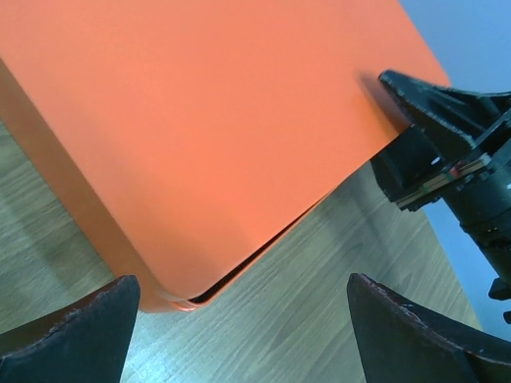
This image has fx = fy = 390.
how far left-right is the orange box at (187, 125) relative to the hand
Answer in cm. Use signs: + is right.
-2.8
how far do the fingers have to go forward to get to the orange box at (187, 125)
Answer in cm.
9.0
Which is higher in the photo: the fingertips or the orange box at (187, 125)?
the orange box at (187, 125)
